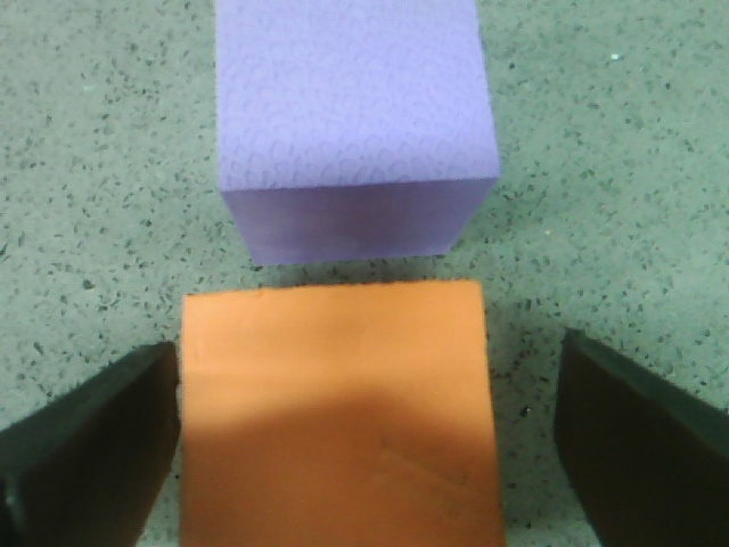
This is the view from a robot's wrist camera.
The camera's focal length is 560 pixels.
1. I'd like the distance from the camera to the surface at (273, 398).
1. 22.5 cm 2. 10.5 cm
2.
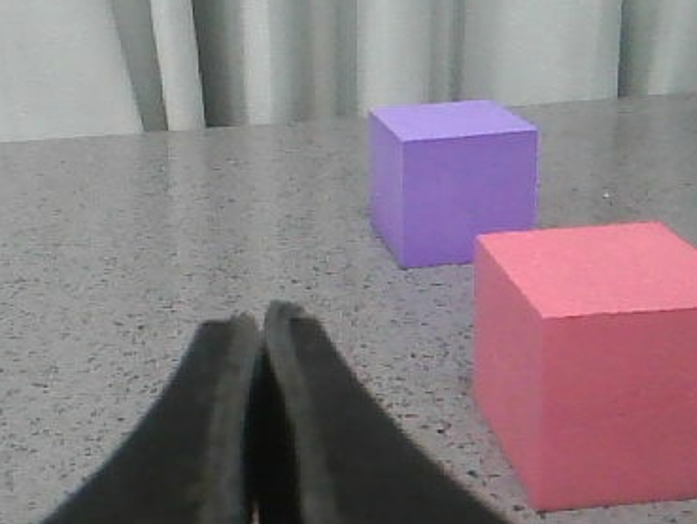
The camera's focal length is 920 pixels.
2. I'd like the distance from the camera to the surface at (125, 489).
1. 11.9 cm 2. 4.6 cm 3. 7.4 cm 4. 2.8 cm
3.
